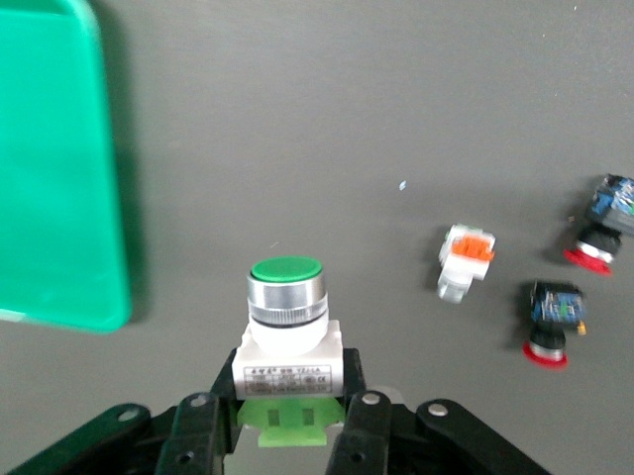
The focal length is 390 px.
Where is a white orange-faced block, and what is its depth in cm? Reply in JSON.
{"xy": [466, 256], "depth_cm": 32.2}
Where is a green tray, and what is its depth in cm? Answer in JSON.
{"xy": [62, 259], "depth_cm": 41.8}
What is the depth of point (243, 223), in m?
0.374
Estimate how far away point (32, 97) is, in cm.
35.4
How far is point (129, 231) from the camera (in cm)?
39.4
